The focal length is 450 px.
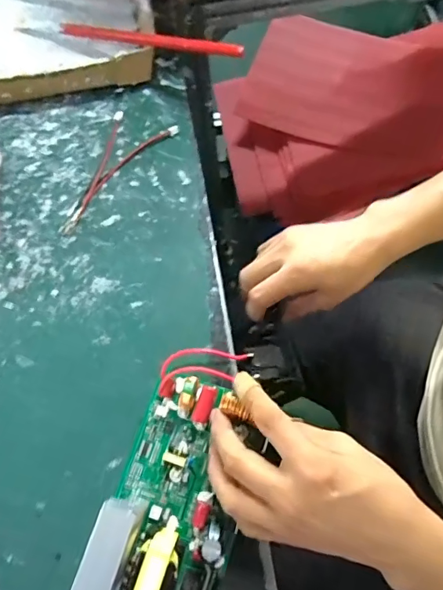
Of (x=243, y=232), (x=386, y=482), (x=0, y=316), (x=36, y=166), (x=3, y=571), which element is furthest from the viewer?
(x=243, y=232)

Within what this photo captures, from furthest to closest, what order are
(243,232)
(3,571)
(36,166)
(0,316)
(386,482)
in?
(243,232) → (36,166) → (0,316) → (3,571) → (386,482)

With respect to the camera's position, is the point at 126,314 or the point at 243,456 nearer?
the point at 243,456

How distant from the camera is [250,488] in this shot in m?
0.293

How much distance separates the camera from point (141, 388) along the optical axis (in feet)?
1.216

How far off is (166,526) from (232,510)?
63 millimetres

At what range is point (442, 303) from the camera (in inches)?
21.51

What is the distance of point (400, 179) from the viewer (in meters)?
0.898

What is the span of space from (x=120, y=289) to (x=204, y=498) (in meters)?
0.185

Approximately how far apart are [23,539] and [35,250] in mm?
237

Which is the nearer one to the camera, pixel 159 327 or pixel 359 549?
pixel 359 549

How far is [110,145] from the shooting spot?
442mm

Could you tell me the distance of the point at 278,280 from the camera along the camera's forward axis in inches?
14.41

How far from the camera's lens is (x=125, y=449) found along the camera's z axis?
0.356m

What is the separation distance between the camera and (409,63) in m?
0.958

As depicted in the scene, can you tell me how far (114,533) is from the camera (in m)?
0.292

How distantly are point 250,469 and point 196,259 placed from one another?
0.620 feet

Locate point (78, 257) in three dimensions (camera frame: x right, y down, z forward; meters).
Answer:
(-0.130, -0.034, 0.404)

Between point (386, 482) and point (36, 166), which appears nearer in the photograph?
point (386, 482)

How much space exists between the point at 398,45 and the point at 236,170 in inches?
17.26

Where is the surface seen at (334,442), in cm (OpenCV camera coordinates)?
(7.8, 10.2, 30.7)

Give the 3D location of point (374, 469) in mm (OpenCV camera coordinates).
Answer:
(100, 114, 290)
